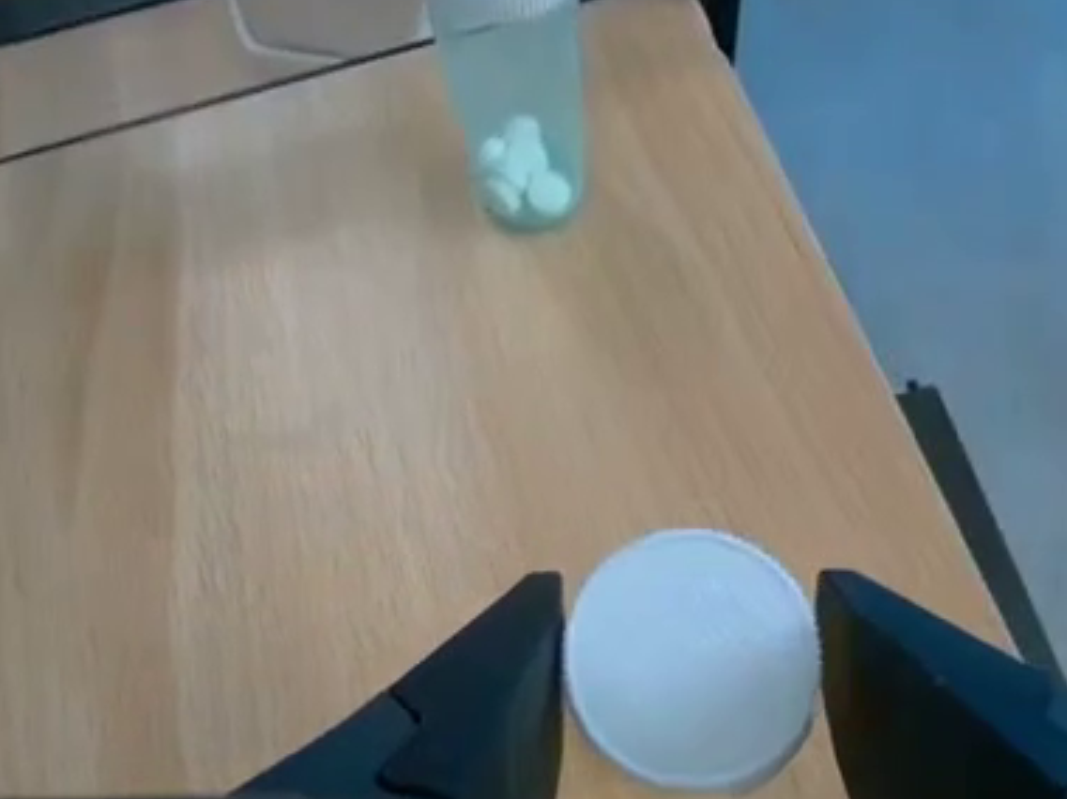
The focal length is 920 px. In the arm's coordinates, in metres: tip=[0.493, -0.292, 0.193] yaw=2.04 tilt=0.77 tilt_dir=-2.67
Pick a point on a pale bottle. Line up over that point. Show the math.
Pale bottle: at (502, 85)
Where the gripper would land: (706, 607)
Error right in the image ≈ -0.029 m
Error up in the image ≈ 0.082 m
Image right, in the arm's axes = (cos(yaw), sin(yaw)) = (cos(2.04), sin(2.04)) = (-0.452, 0.892)
Image up, in the arm's axes = (-sin(yaw), cos(yaw)) = (-0.892, -0.452)
Move = error right · image right + error up · image up = -0.029 · (-0.452, 0.892) + 0.082 · (-0.892, -0.452) = (-0.060, -0.063) m
New position = tip + move = (0.493, -0.292) + (-0.060, -0.063) = (0.433, -0.355) m
Length of the move = √((-0.060)² + (-0.063)²) = 0.087 m
Lined up to begin with (within 0.02 m)? 0.087 ≥ 0.02, so no
